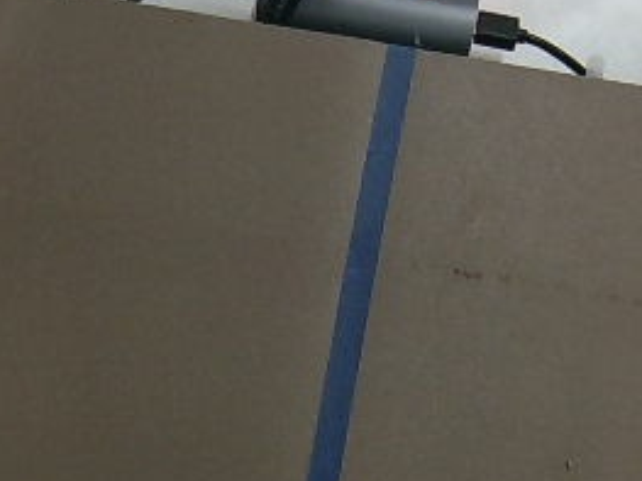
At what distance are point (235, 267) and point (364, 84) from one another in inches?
3.14

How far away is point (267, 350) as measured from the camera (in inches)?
14.34

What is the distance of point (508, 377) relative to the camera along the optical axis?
0.365 m

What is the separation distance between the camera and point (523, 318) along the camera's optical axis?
37.2 centimetres

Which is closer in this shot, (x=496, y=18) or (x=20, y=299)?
(x=20, y=299)

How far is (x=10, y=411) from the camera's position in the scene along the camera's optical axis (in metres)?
0.354

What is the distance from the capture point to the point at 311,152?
0.387 m

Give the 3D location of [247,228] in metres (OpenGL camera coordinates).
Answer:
(-0.025, 0.004, -0.377)

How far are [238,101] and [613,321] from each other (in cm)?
14.7

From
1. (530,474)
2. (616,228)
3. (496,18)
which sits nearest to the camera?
(530,474)

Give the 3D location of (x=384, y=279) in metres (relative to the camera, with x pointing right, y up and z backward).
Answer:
(0.021, -0.013, -0.374)

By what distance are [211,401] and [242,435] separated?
0.015 meters

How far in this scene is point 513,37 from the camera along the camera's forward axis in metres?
0.495

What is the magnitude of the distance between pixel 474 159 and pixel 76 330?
14.5 centimetres

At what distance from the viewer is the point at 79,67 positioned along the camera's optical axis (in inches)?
15.50

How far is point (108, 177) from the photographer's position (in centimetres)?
38.1

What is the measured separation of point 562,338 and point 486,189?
0.057 meters

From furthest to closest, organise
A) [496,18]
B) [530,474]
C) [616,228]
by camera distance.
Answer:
[496,18] > [616,228] > [530,474]

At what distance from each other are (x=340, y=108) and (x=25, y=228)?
11.4 cm

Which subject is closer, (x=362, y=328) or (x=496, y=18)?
(x=362, y=328)

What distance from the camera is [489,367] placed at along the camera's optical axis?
36.6 cm

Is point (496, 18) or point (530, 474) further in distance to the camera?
point (496, 18)

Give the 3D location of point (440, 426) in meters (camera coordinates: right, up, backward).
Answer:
(0.038, -0.059, -0.359)
